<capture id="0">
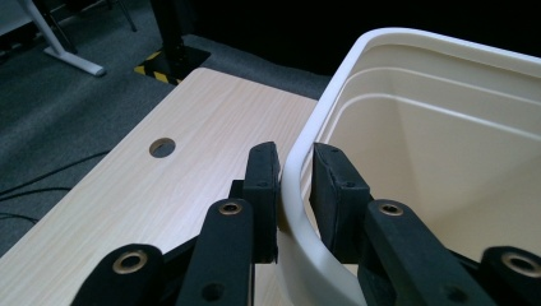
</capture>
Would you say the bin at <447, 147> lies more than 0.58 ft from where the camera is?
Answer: yes
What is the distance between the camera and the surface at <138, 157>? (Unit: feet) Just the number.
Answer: 1.7
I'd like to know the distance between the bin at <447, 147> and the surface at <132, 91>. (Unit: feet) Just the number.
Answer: 5.5
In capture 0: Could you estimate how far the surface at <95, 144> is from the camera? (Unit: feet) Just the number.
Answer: 4.4
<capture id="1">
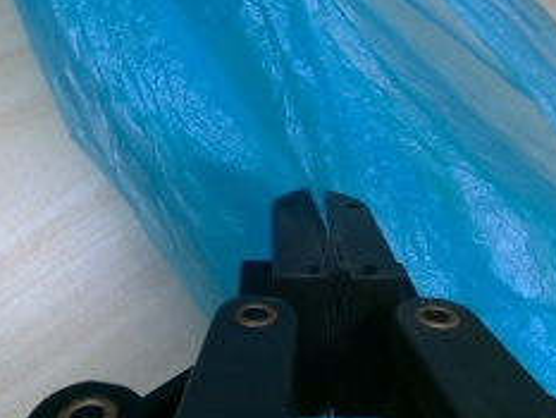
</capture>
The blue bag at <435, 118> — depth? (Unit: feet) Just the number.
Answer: 0.5
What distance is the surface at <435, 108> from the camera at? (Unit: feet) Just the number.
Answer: 0.5
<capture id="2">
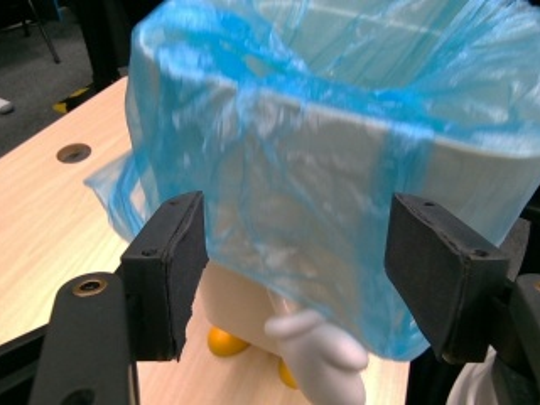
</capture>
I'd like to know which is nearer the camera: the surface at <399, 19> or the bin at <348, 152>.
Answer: bin at <348, 152>
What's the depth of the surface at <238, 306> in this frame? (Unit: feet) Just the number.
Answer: 0.9
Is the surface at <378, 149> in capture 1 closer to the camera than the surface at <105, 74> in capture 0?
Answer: yes
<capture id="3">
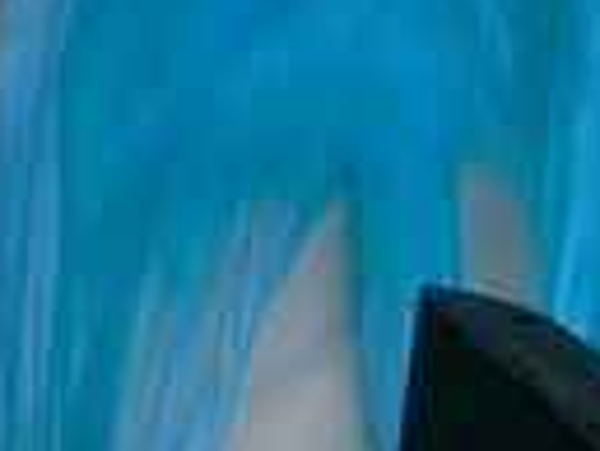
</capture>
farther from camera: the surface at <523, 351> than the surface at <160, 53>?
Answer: no
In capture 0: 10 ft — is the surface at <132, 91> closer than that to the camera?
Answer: yes
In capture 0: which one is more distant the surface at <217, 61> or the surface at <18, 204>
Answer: surface at <217, 61>
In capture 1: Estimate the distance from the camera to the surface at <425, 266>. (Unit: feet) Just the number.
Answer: 0.4
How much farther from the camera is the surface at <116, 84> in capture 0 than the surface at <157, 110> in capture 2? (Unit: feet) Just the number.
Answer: 4.8
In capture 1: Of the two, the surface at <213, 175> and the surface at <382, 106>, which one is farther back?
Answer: surface at <382, 106>
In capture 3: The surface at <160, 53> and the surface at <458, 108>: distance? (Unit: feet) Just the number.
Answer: 0.2
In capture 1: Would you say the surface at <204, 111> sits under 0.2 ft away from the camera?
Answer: no
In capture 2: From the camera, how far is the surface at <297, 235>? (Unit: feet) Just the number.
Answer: 0.4
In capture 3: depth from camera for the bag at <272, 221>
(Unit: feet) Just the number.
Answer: 0.6
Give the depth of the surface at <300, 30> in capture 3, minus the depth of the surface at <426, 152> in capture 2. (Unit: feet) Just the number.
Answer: 0.3
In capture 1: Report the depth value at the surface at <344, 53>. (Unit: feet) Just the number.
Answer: 0.5
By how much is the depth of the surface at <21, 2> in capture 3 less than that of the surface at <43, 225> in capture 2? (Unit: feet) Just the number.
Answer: 0.8
